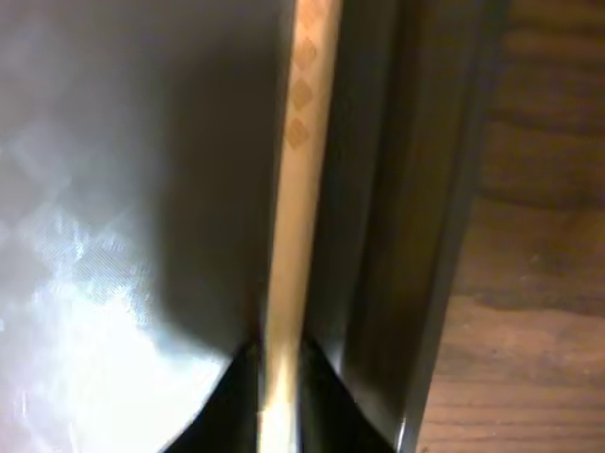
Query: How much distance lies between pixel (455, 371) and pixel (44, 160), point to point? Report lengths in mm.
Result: 109mm.
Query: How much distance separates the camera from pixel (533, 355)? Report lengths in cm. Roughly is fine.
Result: 11cm.
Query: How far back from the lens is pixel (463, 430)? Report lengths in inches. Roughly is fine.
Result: 5in.
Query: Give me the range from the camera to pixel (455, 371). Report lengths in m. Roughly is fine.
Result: 0.11m.
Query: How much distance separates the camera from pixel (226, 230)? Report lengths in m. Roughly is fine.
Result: 0.09m.
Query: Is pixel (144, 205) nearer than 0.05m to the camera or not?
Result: No.
